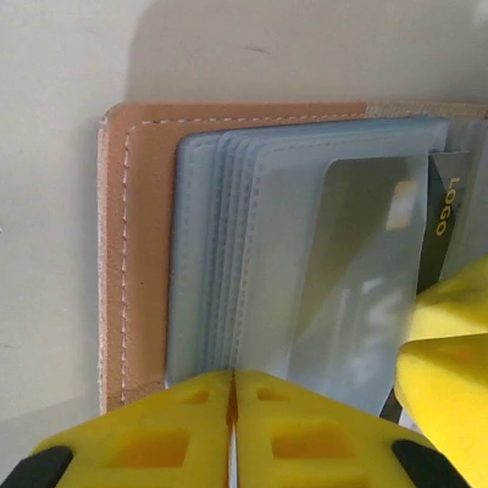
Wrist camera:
[request] Determine the vertical component, in the gripper camera image, of the tan wallet's offset from the gripper's pointing line. Tell me briefly.
[reply] 5.1 centimetres up.
[request] Would the gripper have to move left or right to meet the tan wallet? Tell me briefly.
[reply] I'm going with left.
